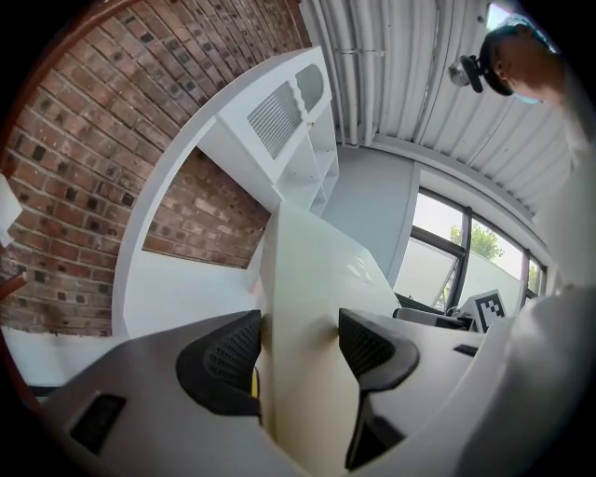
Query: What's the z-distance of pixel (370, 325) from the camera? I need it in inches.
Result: 2.6
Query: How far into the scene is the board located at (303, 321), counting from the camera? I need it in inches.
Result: 3.7
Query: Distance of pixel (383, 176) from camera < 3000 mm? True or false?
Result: true
